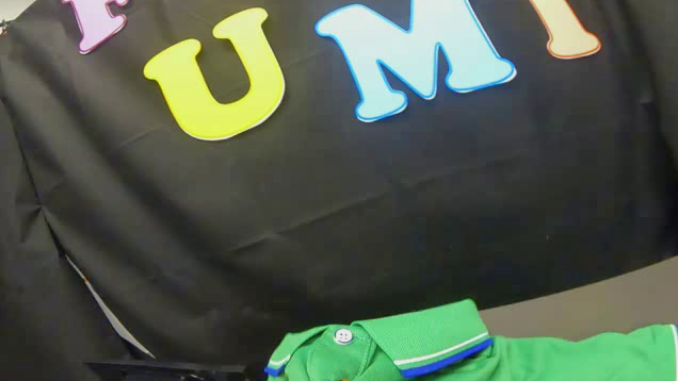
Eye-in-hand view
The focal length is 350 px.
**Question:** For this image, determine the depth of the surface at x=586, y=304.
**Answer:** 14.7 inches

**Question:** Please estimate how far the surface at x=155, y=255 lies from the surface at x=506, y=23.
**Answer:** 41.1 inches

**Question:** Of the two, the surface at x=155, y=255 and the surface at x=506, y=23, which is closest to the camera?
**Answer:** The surface at x=506, y=23

